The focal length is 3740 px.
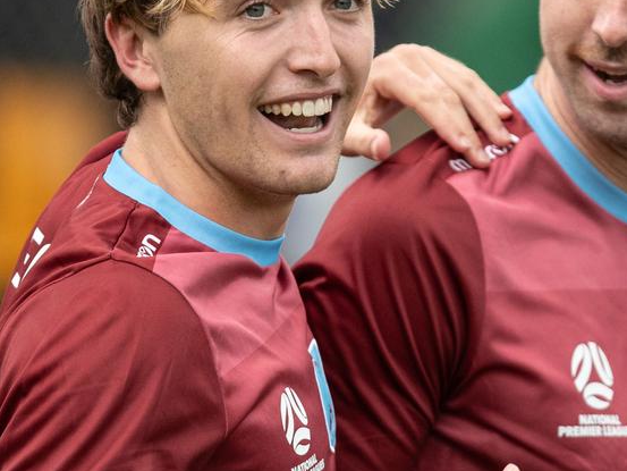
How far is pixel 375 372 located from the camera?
6403 millimetres

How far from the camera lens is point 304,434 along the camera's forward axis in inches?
228

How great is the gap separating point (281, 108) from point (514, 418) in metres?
0.95

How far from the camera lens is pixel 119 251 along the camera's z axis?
5464mm

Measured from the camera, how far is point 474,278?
21.3ft

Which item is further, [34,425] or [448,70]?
[448,70]

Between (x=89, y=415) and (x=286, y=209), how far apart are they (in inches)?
41.3

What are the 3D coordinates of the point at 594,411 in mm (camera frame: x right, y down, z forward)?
(495, 310, 6574)

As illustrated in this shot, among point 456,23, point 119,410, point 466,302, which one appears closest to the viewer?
point 119,410

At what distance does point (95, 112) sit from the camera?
15.2 metres

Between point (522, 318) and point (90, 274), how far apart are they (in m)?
1.42

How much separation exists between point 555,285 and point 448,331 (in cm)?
32

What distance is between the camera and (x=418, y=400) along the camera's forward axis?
643cm

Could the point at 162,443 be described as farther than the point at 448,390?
No

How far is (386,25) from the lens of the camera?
1368 cm

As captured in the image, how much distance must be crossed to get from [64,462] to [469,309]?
5.15ft

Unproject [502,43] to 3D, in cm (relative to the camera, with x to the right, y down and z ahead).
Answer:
(67, -68, 1330)

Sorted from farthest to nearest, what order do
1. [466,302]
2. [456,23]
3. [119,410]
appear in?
1. [456,23]
2. [466,302]
3. [119,410]

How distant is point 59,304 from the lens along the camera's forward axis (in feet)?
17.3

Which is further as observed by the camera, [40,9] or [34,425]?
[40,9]

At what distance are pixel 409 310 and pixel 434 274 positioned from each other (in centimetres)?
10

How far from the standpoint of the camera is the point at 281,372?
577 centimetres

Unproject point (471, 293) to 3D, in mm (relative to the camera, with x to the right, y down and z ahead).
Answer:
(274, 100, 6489)
